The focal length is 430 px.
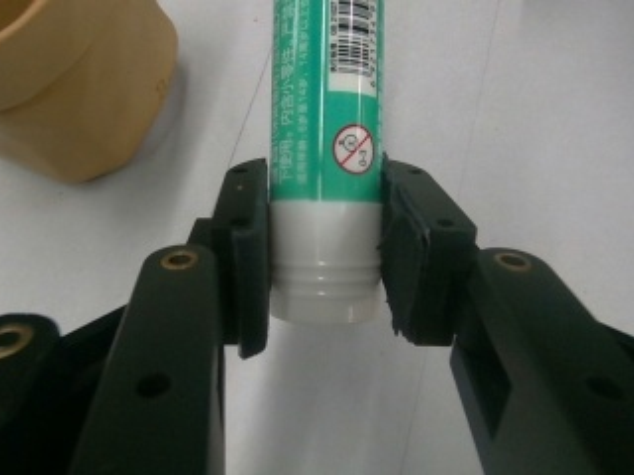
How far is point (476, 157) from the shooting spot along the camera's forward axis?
0.180 m

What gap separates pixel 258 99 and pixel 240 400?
0.117 meters

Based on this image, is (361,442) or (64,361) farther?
(361,442)

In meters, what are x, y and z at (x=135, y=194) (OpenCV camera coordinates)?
(-0.070, -0.016, 0.163)

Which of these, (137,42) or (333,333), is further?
(333,333)

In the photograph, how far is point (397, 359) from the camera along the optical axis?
158 mm

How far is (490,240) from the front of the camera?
17.3 centimetres

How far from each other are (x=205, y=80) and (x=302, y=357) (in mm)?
118

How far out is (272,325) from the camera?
156 mm

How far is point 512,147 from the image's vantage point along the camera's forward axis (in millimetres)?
183

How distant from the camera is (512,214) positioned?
0.176 metres

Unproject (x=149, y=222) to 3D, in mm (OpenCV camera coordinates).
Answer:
(-64, -6, 161)

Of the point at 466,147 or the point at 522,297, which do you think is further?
the point at 466,147

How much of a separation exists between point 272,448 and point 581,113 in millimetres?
186

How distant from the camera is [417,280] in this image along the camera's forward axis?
7.3cm

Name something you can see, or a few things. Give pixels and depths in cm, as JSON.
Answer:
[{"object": "green-and-white tube", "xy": [325, 149], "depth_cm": 7.9}, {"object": "cup", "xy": [22, 82], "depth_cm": 9.8}]

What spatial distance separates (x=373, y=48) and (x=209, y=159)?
0.101m

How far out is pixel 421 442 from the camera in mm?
153
